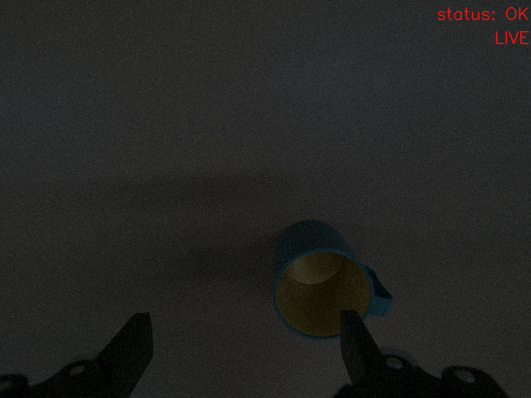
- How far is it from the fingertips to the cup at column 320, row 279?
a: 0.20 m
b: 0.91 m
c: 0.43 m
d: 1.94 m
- a
